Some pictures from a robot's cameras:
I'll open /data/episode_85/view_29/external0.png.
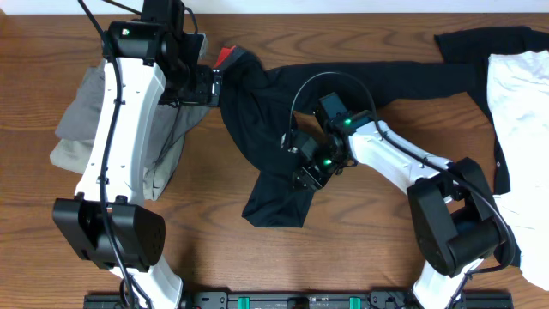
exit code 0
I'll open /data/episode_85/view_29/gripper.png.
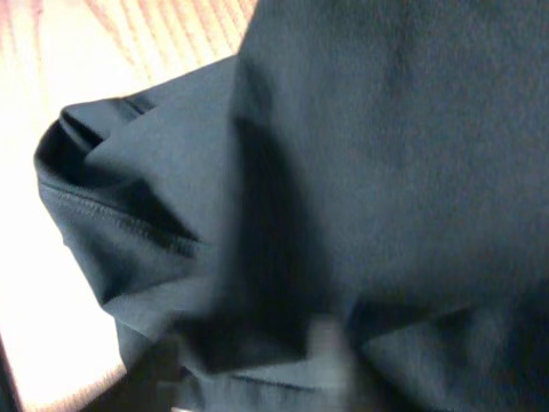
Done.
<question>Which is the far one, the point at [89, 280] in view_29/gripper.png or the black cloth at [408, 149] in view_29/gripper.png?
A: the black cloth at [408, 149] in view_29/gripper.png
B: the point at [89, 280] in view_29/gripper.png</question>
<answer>B</answer>
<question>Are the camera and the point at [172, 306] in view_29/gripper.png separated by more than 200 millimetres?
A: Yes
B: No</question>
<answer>B</answer>
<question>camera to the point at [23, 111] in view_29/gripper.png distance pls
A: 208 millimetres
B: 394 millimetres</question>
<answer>A</answer>
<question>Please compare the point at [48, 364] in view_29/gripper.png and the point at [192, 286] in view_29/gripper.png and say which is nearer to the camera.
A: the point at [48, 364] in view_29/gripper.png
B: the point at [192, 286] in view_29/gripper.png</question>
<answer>B</answer>
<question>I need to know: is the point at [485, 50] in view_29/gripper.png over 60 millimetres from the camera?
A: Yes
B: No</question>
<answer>A</answer>
